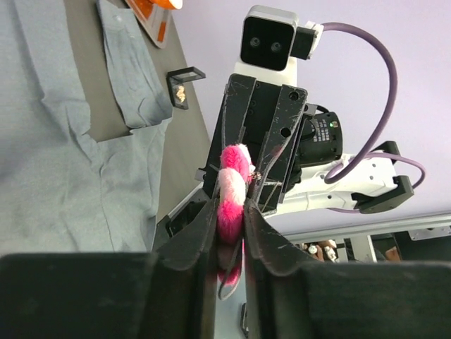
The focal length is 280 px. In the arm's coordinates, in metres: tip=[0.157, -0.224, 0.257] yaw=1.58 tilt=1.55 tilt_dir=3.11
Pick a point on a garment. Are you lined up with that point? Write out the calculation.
Garment: pixel (77, 193)
Going straight down, the gripper lands: left of the picture
Gap right in the picture ≈ 0.069 m
Gap up in the picture ≈ 0.107 m
Picture right, in the arm's axes = (cos(yaw), sin(yaw)) = (cos(1.58), sin(1.58)) = (-0.009, 1.000)
Picture up, in the arm's axes = (-sin(yaw), cos(yaw)) = (-1.000, -0.009)
Move = gap right * picture right + gap up * picture up = 0.069 * (-0.009, 1.000) + 0.107 * (-1.000, -0.009) = (-0.108, 0.068) m
Target = tip + move = (0.157, -0.224) + (-0.108, 0.068) = (0.049, -0.156) m
Length of the move = sqrt((-0.108)^2 + 0.068^2) = 0.128 m
Lined up (within 0.02 m)? 0.128 >= 0.02, so no
